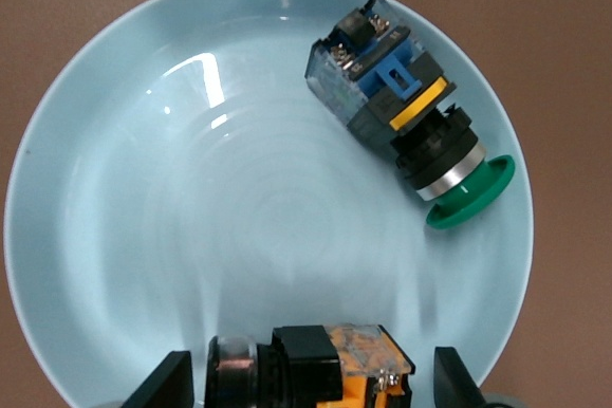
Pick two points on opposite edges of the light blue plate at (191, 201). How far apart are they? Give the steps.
Real span ≈ 18.4 cm
Opposite edges: (12, 170), (532, 234)
Span in the image = √((532 − 12)² + (234 − 170)²) = 524 px
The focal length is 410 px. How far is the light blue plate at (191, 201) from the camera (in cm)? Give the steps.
Distance = focal length × real span ÷ span in the image = 410 × 18.4 ÷ 524 = 14.4 cm
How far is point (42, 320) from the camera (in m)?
0.137
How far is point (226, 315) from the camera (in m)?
0.160
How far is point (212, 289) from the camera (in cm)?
15.9
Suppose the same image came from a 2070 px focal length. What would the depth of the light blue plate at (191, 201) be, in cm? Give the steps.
Distance = focal length × real span ÷ span in the image = 2070 × 18.4 ÷ 524 = 72.7 cm
